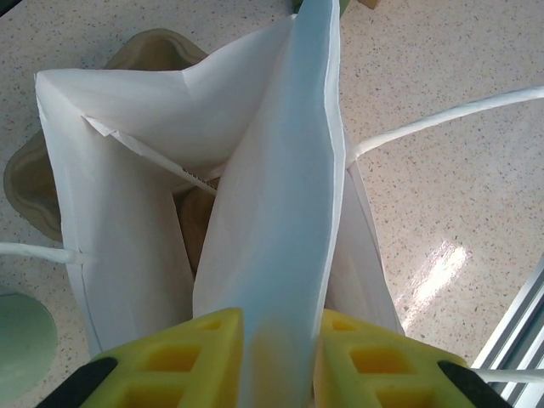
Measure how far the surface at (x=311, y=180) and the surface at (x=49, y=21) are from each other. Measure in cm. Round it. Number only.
49

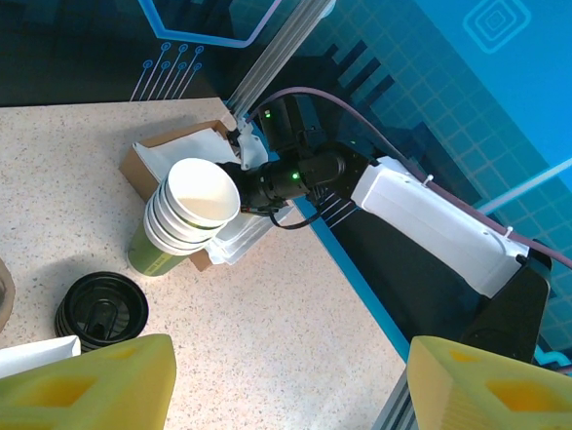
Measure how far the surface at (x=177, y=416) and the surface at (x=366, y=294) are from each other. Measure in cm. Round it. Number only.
48

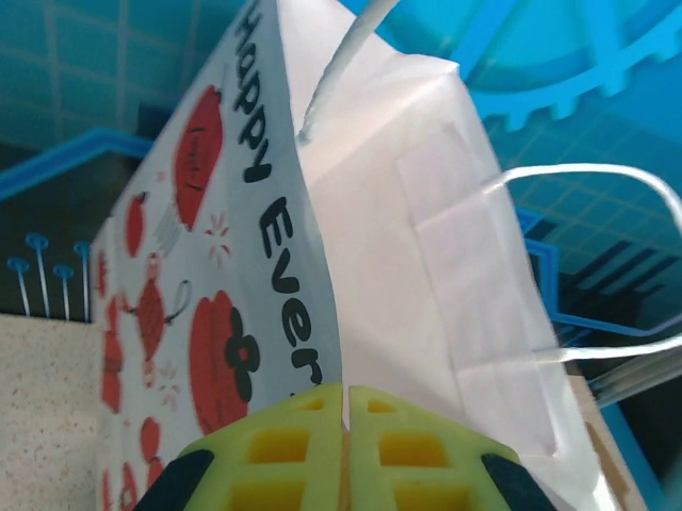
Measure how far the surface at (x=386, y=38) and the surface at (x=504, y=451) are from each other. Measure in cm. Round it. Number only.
26

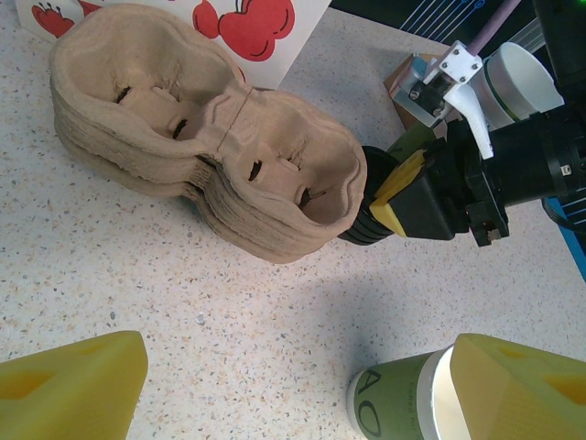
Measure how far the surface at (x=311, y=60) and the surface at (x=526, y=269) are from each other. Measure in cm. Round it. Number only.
44

